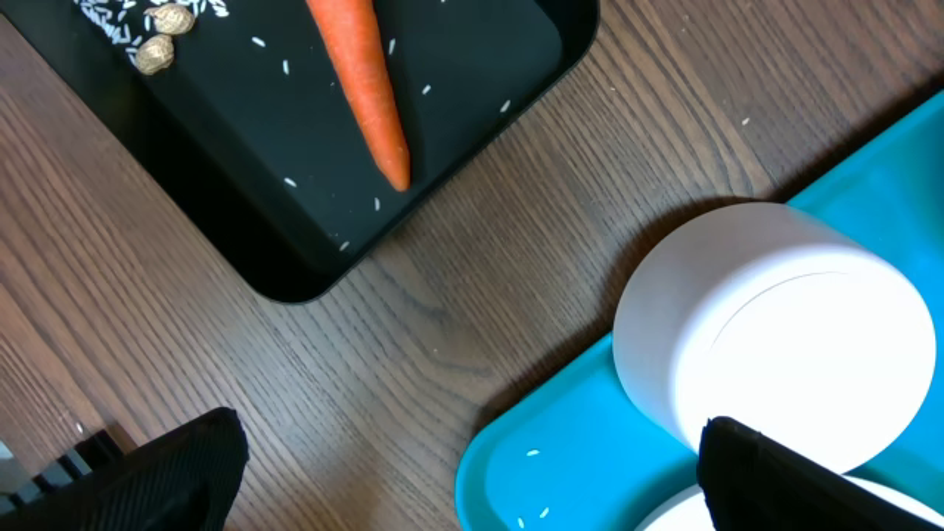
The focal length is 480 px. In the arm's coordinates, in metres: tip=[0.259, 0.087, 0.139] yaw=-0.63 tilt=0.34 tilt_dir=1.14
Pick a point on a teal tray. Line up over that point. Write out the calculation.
Teal tray: pixel (571, 462)
Going straight down, the gripper lands at: (492, 299)
Gap right in the image ≈ 0.043 m
Gap up in the image ≈ -0.084 m
Image right, in the arm's axes = (cos(yaw), sin(yaw)) = (cos(-0.63), sin(-0.63)) = (0.808, -0.589)
Image up, in the arm's axes = (-sin(yaw), cos(yaw)) = (0.589, 0.808)
Move = gap right × image right + gap up × image up = 0.043 × (0.808, -0.589) + (-0.084) × (0.589, 0.808) = (-0.015, -0.093) m
New position = tip + move = (0.259, 0.087) + (-0.015, -0.093) = (0.244, -0.006) m
Length of the move = √((-0.015)² + (-0.093)²) = 0.094 m
Lined up before moving (within 0.02 m)? 0.094 ≥ 0.02, so no
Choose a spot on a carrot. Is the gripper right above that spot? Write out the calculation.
Carrot: pixel (351, 64)
Going straight down, the gripper lands at: (492, 299)
Gap right in the image ≈ -0.062 m
Gap up in the image ≈ 0.106 m
Image right, in the arm's axes = (cos(yaw), sin(yaw)) = (cos(-0.63), sin(-0.63)) = (0.808, -0.589)
Image up, in the arm's axes = (-sin(yaw), cos(yaw)) = (0.589, 0.808)
Move = gap right × image right + gap up × image up = -0.062 × (0.808, -0.589) + 0.106 × (0.589, 0.808) = (0.012, 0.122) m
New position = tip + move = (0.259, 0.087) + (0.012, 0.122) = (0.271, 0.209) m
Length of the move = √(0.012² + 0.122²) = 0.123 m
Lined up (within 0.02 m)? 0.123 ≥ 0.02, so no
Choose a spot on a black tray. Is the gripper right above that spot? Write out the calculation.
Black tray: pixel (227, 126)
Going straight down, the gripper lands at: (492, 299)
Gap right in the image ≈ -0.133 m
Gap up in the image ≈ 0.084 m
Image right, in the arm's axes = (cos(yaw), sin(yaw)) = (cos(-0.63), sin(-0.63)) = (0.808, -0.589)
Image up, in the arm's axes = (-sin(yaw), cos(yaw)) = (0.589, 0.808)
Move = gap right × image right + gap up × image up = -0.133 × (0.808, -0.589) + 0.084 × (0.589, 0.808) = (-0.058, 0.146) m
New position = tip + move = (0.259, 0.087) + (-0.058, 0.146) = (0.201, 0.233) m
Length of the move = √((-0.058)² + 0.146²) = 0.157 m
Lined up (within 0.02 m)? 0.157 ≥ 0.02, so no
